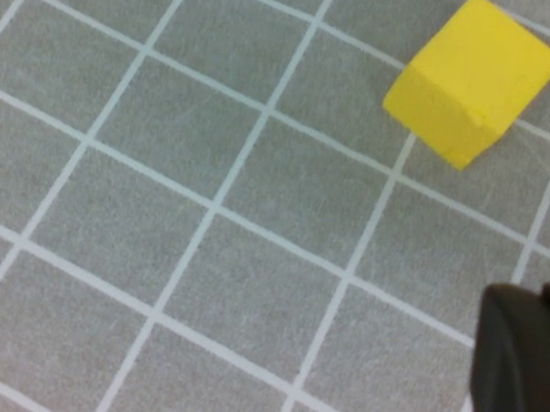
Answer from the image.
Can the hand, opened 1 in, get around the yellow cube near 474,79?

nope

Quick one: depth of the yellow cube near 474,79?

approx. 9.4 in

